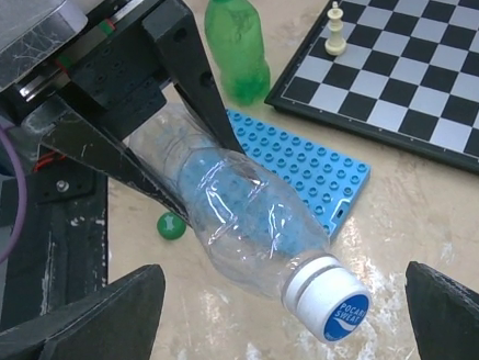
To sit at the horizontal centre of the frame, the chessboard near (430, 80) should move left.
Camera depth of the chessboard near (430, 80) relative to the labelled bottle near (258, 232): farther.
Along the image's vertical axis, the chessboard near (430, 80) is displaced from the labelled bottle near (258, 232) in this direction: up.
